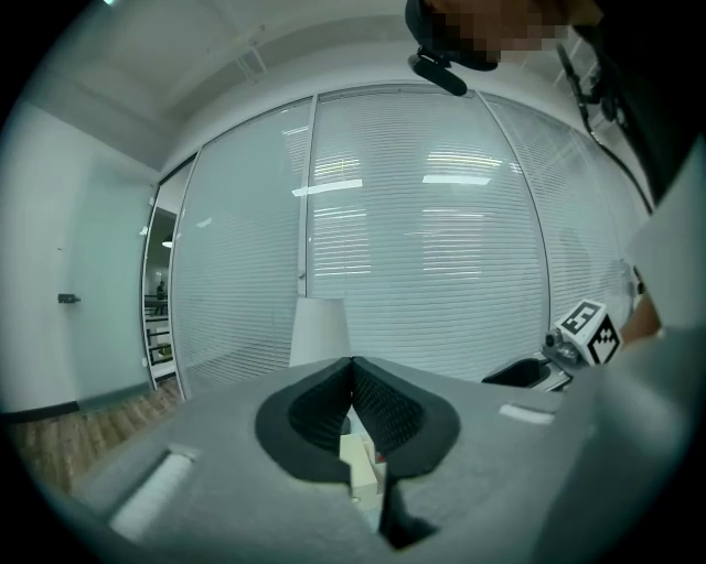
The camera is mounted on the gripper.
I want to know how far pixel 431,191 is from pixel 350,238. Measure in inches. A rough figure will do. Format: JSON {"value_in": 16}
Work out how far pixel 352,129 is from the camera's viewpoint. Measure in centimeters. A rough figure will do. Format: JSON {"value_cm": 69}
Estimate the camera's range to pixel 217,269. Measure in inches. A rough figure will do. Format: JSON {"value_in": 30}
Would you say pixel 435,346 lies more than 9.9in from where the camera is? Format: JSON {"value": true}
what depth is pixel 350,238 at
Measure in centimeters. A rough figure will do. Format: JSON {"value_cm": 64}
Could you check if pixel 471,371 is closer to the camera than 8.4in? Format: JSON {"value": false}
